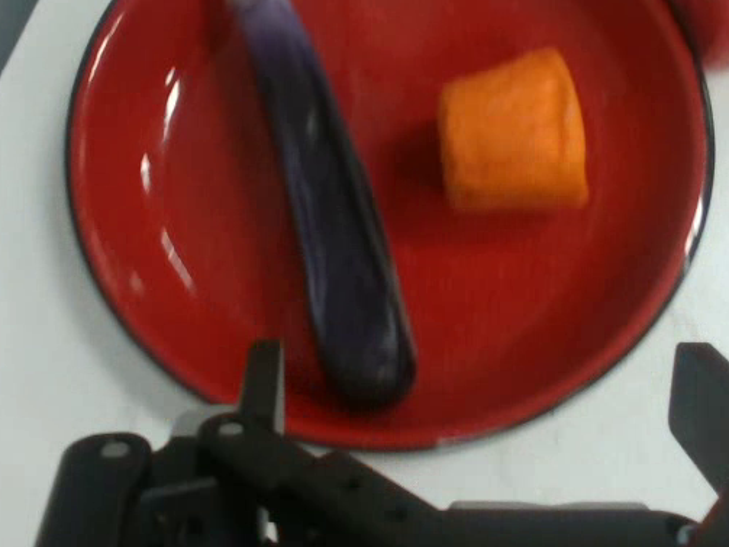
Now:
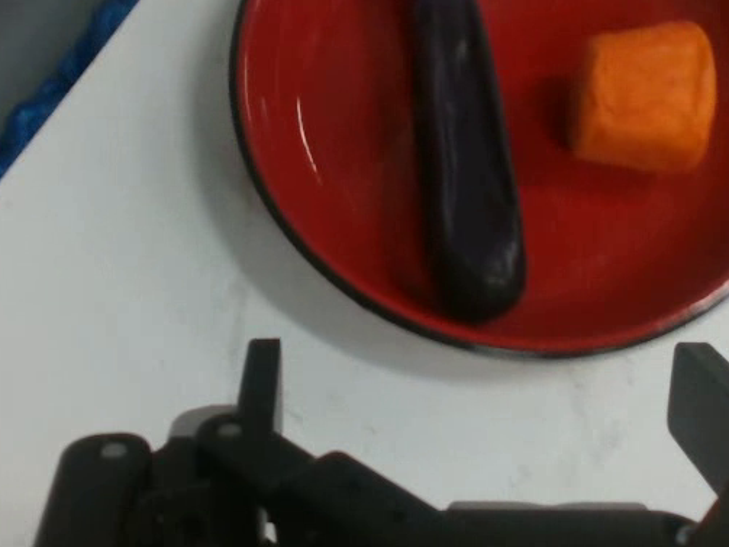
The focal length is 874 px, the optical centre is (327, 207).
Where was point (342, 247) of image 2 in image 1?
[222, 360]
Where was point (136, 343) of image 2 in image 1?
[25, 501]
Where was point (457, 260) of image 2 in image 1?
[335, 364]
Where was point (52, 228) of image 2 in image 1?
out of view
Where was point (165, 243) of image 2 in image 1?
[41, 384]
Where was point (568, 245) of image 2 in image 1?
[467, 309]
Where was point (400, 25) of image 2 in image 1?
[256, 95]
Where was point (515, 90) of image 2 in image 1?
[388, 145]
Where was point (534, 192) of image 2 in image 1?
[422, 255]
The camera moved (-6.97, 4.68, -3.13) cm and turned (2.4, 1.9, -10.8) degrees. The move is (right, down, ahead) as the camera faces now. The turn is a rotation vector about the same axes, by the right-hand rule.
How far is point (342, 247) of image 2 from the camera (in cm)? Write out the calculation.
Match in image 1: (222, 360)
Lens distortion: small
Without the rotation = (222, 360) rotated by (-2.4, -1.9, 10.8) degrees = (161, 373)
Shift in x = 161 - 342 = -181 px
Pixels from centre = 161 - 327 = -166 px
Depth = (focal length * move right - pixels from centre * move ahead) / shift = (874 * (-6.97) - (-166) * (-3.13)) / (-181) = (-6091.78 - 519.58) / (-181) = -6611.36 / (-181) = 36.5 cm
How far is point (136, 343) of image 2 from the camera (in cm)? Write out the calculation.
Match in image 1: (25, 501)
Lens distortion: small
Without the rotation = (25, 501) rotated by (-2.4, -1.9, 10.8) degrees = (-67, 480)
Shift in x = -67 - 136 = -203 px
Pixels from centre = -67 - 327 = -394 px
Depth = (focal length * move right - pixels from centre * move ahead) / shift = (874 * (-6.97) - (-394) * (-3.13)) / (-203) = (-6091.78 - 1233.22) / (-203) = -7325 / (-203) = 36.1 cm
